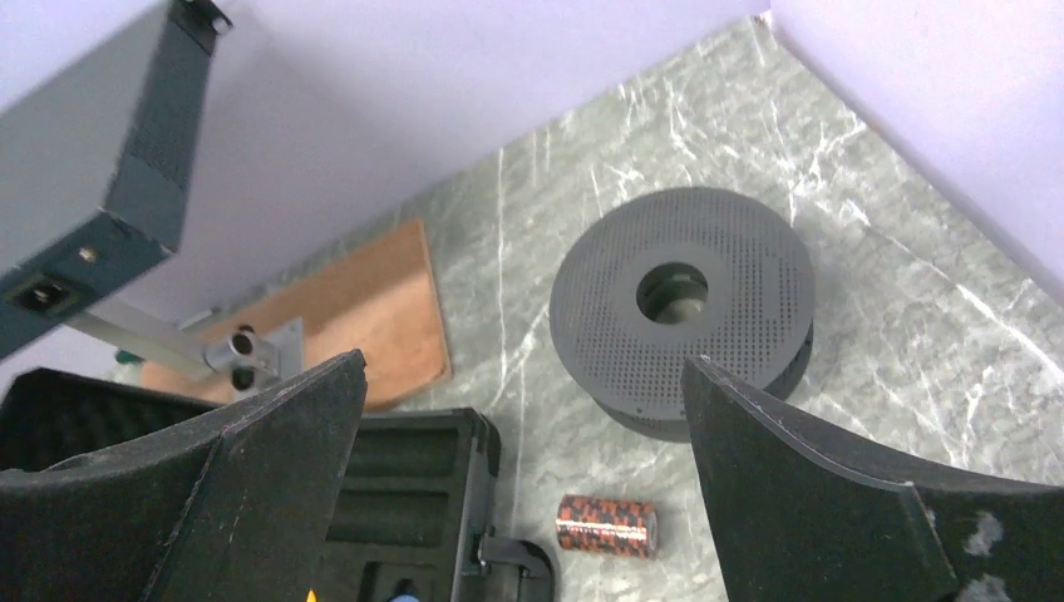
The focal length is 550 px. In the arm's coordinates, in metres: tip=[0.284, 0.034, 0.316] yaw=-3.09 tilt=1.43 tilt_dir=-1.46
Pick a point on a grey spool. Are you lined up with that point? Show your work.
Grey spool: pixel (685, 279)
Going straight down, the gripper lands at: (707, 530)
Error right in the image ≈ 0.018 m (as if seen from straight overhead; perspective puts the point's pixel left of the landing spot)
Error up in the image ≈ 0.181 m
Image right, in the arm's axes = (cos(yaw), sin(yaw)) = (cos(-3.09), sin(-3.09)) = (-0.999, -0.052)
Image up, in the arm's axes = (-sin(yaw), cos(yaw)) = (0.052, -0.999)
Move = error right * image right + error up * image up = 0.018 * (-0.999, -0.052) + 0.181 * (0.052, -0.999) = (-0.009, -0.182) m
Goal = tip + move = (0.284, 0.034) + (-0.009, -0.182) = (0.275, -0.148) m
Length of the move = sqrt((-0.009)^2 + (-0.182)^2) = 0.182 m
Lined up (within 0.02 m)? 0.182 >= 0.02, so no
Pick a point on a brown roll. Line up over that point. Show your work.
Brown roll: pixel (600, 526)
Going straight down, the gripper lands at: (707, 530)
Error right in the image ≈ -0.067 m
Error up in the image ≈ 0.001 m
Image right, in the arm's axes = (cos(yaw), sin(yaw)) = (cos(-3.09), sin(-3.09)) = (-0.999, -0.052)
Image up, in the arm's axes = (-sin(yaw), cos(yaw)) = (0.052, -0.999)
Move = error right * image right + error up * image up = -0.067 * (-0.999, -0.052) + 0.001 * (0.052, -0.999) = (0.067, 0.002) m
Goal = tip + move = (0.284, 0.034) + (0.067, 0.002) = (0.351, 0.036) m
Length of the move = sqrt(0.067^2 + 0.002^2) = 0.067 m
Lined up already (within 0.02 m)? 0.067 >= 0.02, so no
